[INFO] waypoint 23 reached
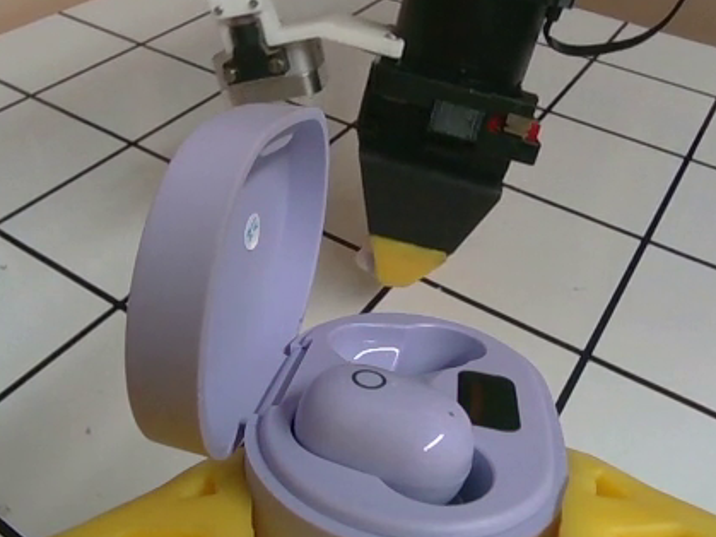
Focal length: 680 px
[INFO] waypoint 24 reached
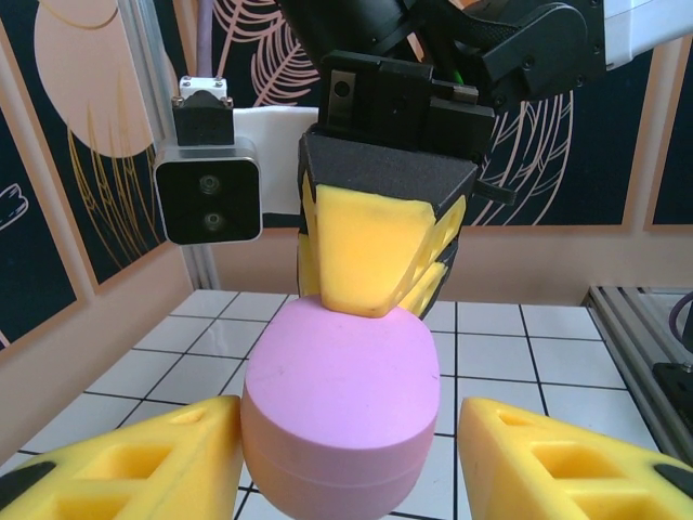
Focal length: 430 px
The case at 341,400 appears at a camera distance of 77 millimeters.
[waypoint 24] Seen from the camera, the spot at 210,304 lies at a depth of 787 millimeters.
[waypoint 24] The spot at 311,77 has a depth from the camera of 690 millimeters.
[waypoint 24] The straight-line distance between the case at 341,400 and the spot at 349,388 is 3 millimeters.
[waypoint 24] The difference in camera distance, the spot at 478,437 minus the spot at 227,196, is -91 millimeters.
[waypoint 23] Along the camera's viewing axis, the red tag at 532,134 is 245 millimeters out.
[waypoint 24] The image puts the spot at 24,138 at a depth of 522 millimeters.
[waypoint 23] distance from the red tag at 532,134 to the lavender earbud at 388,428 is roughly 192 millimeters
